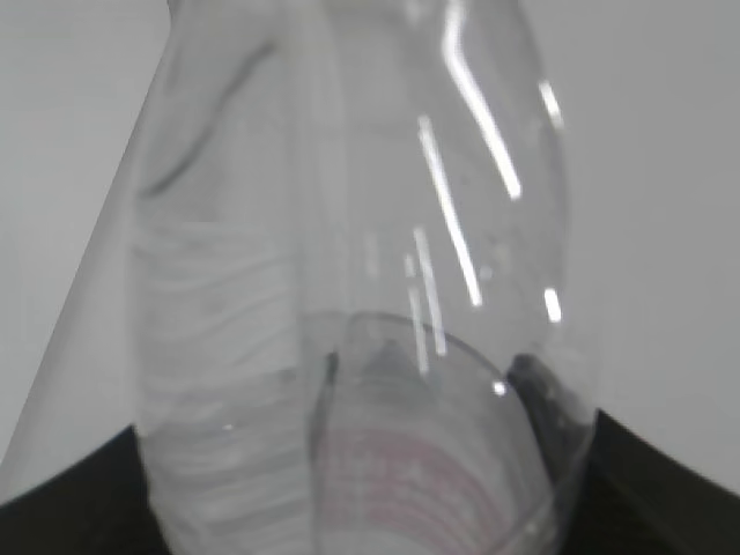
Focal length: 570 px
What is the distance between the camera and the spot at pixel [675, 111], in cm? I'd say 37.9cm.
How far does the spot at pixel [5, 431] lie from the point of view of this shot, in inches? I'd estimate 19.6in.
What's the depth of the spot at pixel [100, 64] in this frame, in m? 0.552m, roughly.
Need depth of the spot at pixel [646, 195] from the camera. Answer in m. I'd estimate 0.383m.
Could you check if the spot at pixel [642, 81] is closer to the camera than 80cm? yes
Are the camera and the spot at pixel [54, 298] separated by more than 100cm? no
